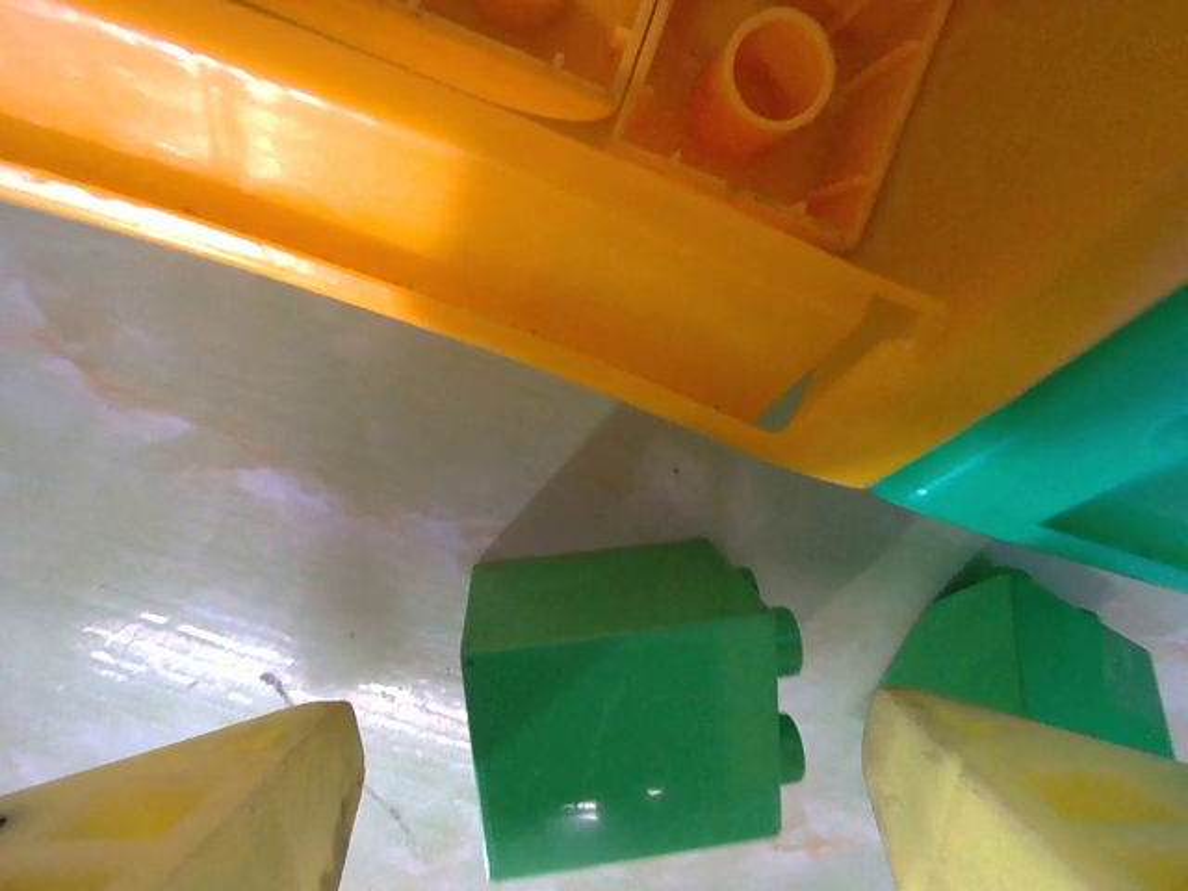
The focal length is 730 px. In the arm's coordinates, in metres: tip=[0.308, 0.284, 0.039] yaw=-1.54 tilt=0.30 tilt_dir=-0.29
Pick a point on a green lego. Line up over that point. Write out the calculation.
Green lego: at (633, 734)
Spot straight below the gripper: (612, 729)
Offset right in the picture ≈ 0.002 m
Offset up in the picture ≈ 0.003 m
Picture right, in the arm's axes = (cos(yaw), sin(yaw)) = (cos(-1.54), sin(-1.54)) = (0.031, -1.000)
Picture up, in the arm's axes = (-sin(yaw), cos(yaw)) = (1.000, 0.031)
Move = offset right × picture right + offset up × picture up = 0.002 × (0.031, -1.000) + 0.003 × (1.000, 0.031) = (0.003, -0.002) m
Target = tip + move = (0.308, 0.284) + (0.003, -0.002) = (0.311, 0.282) m
Distance to move = √(0.003² + (-0.002)²) = 0.004 m
Lined up already (within 0.02 m)? 0.004 < 0.02, so yes
